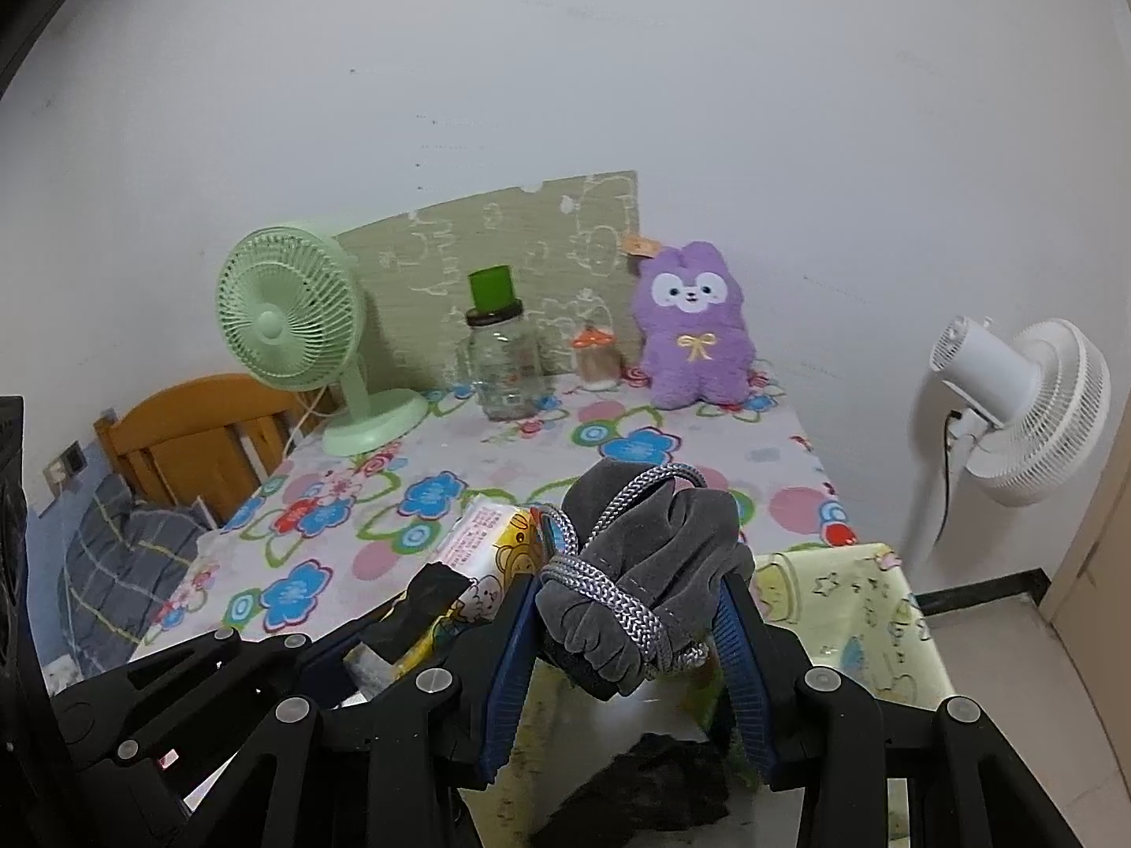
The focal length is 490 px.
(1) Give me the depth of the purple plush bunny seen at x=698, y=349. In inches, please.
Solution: roughly 21.7in
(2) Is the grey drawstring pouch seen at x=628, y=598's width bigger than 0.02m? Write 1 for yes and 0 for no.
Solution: 1
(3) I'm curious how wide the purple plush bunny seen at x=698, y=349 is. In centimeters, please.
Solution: roughly 12.5cm
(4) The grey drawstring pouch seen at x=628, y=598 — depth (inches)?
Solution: roughly 4.3in
